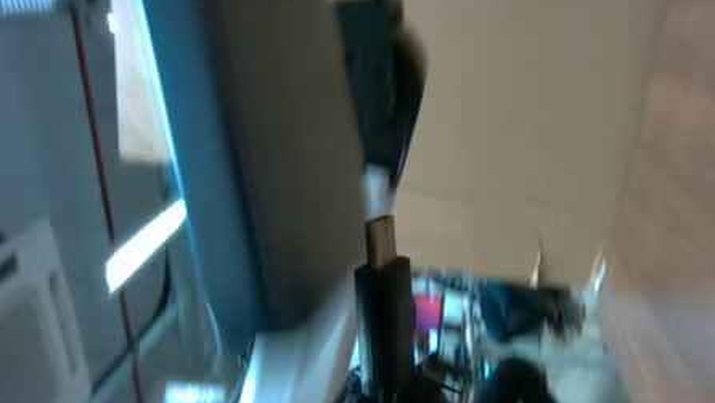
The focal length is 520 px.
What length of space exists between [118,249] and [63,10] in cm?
135.1

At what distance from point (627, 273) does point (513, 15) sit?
40.8 centimetres

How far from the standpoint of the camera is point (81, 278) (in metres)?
3.162

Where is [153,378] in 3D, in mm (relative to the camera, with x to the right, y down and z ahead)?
(-1491, 1304, 3969)

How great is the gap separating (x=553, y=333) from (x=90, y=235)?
2.845 meters

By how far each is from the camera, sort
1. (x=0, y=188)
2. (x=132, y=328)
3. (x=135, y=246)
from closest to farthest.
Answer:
(x=0, y=188) → (x=135, y=246) → (x=132, y=328)

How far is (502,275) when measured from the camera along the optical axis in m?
0.870

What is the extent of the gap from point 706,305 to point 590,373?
290.4 cm

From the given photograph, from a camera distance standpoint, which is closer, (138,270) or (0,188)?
(0,188)

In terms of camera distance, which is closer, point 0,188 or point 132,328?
point 0,188

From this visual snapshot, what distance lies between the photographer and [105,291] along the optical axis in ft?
11.040

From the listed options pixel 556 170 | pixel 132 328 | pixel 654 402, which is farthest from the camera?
pixel 132 328

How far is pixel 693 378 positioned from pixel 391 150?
50.2 cm

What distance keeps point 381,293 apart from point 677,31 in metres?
0.734

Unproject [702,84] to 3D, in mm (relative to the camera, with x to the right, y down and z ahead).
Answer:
(399, -136, 565)

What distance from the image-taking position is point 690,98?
23.28 inches

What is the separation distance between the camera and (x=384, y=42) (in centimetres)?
21.4

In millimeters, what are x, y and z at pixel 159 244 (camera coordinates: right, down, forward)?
(-1313, 292, 3624)

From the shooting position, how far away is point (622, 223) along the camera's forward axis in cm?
76.4

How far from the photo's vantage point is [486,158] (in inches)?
31.64

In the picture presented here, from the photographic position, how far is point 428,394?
0.078 m

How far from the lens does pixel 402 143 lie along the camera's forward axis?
230mm

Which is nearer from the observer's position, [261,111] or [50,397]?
[261,111]
